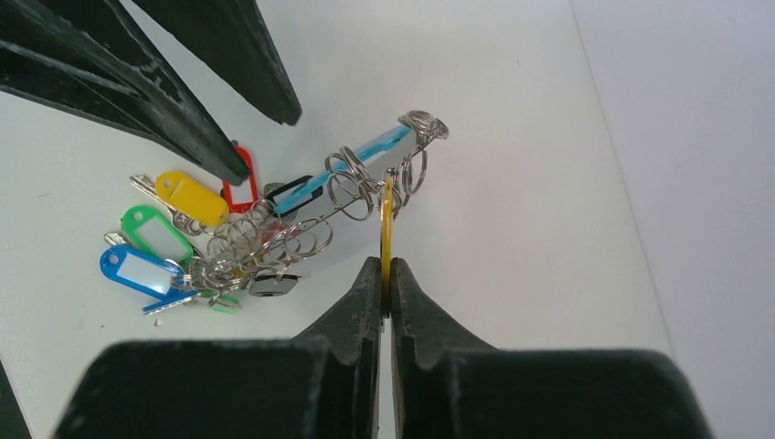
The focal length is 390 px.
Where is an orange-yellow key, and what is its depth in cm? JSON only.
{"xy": [181, 191], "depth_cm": 25.5}
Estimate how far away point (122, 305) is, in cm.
23.6
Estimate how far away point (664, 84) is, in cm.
51.5
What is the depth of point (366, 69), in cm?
36.0
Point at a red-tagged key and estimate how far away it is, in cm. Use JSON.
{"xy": [240, 196], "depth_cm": 28.1}
